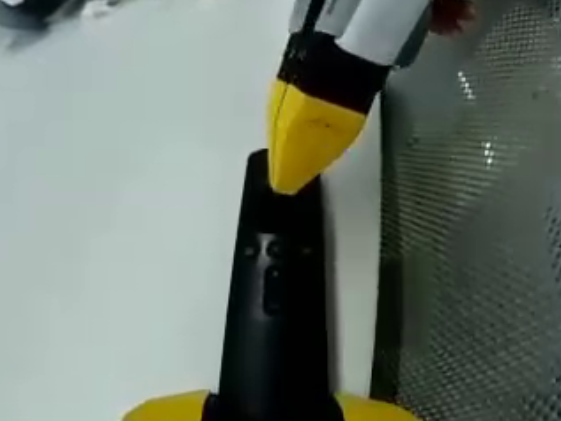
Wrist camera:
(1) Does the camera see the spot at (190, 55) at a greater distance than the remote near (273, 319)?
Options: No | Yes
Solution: Yes
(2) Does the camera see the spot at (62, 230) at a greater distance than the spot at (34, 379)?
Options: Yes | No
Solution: Yes
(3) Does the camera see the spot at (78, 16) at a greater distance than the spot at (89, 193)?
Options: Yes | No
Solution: Yes
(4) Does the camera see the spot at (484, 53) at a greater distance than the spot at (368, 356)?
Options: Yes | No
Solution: Yes
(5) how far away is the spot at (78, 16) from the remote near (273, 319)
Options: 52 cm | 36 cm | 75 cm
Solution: 52 cm
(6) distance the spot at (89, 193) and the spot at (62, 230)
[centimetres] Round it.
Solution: 3 cm
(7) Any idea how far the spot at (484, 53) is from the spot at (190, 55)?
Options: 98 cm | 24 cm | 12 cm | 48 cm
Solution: 24 cm
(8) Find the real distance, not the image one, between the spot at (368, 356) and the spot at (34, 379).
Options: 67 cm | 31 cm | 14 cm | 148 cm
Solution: 14 cm
